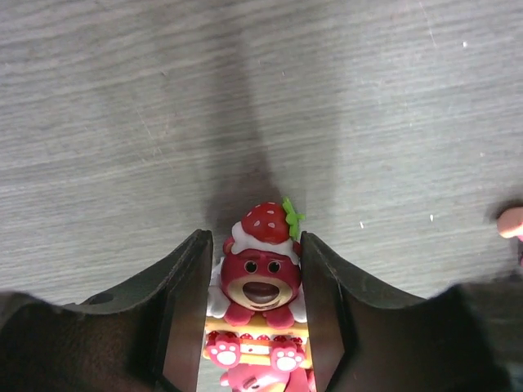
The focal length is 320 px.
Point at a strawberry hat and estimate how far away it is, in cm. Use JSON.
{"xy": [270, 228], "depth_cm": 12.9}
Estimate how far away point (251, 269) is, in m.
0.12
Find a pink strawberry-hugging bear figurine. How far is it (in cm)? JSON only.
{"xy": [257, 279], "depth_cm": 12.3}
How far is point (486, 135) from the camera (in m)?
0.14
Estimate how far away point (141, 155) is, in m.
0.14
